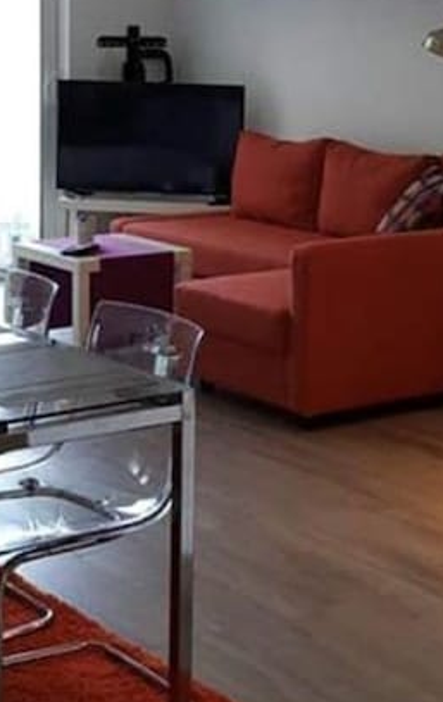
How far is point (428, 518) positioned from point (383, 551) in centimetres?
34

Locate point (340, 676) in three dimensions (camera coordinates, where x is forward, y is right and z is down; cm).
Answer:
(369, 27, 73)

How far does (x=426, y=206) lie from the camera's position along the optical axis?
6243mm

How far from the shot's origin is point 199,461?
5374mm

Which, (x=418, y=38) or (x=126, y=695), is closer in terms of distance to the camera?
(x=126, y=695)

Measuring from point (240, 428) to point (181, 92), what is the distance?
264 cm

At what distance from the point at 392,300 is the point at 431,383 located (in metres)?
0.39

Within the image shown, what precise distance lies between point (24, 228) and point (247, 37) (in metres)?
1.54

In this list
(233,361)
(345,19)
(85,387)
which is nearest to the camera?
(85,387)

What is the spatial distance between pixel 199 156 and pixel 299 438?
2.58 metres

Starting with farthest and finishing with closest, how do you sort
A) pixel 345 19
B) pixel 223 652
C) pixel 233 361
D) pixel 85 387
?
pixel 345 19
pixel 233 361
pixel 223 652
pixel 85 387

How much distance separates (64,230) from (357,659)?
4787mm

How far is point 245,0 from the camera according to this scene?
317 inches

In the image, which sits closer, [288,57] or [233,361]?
[233,361]

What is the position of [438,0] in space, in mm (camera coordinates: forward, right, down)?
(6919, 940, -1514)

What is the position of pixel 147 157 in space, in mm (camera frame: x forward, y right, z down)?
(7983, -367, -956)

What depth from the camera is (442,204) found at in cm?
624

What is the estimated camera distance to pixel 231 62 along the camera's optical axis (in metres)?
8.22

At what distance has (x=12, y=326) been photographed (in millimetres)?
3977

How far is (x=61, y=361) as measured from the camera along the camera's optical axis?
3377 mm

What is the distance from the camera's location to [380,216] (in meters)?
6.61

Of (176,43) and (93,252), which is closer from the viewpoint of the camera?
(93,252)

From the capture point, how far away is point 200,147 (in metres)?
7.88
